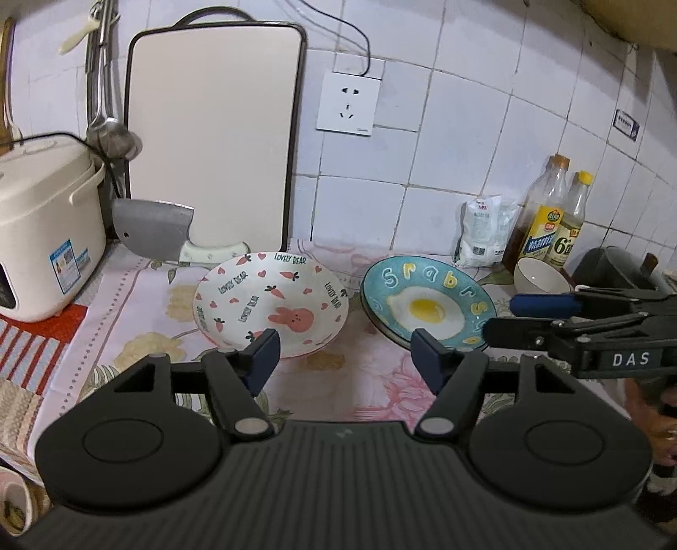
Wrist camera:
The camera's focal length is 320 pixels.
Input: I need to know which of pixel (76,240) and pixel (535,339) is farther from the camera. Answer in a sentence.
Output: Measured from the camera, the farther of pixel (76,240) and pixel (535,339) is pixel (76,240).
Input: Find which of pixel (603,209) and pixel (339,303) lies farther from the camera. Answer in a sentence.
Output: Of pixel (603,209) and pixel (339,303), the more remote from the camera is pixel (603,209).
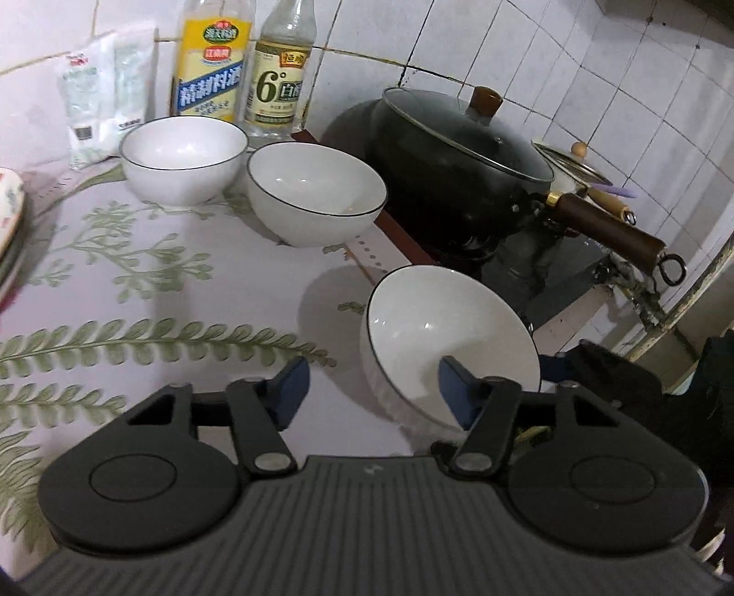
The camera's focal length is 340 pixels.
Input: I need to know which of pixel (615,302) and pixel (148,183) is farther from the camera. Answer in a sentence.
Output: Measured from the camera, the farther of pixel (615,302) and pixel (148,183) is pixel (615,302).
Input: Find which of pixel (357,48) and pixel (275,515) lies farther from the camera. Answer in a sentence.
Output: Of pixel (357,48) and pixel (275,515), the more remote from the camera is pixel (357,48).
